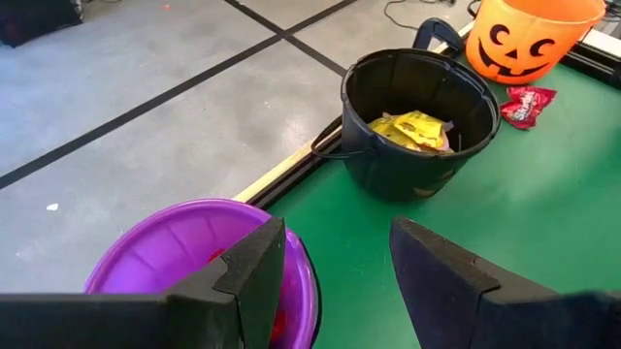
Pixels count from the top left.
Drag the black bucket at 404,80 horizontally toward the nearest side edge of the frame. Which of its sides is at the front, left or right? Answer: Right.
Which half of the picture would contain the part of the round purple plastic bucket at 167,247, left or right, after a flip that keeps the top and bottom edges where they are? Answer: Right.
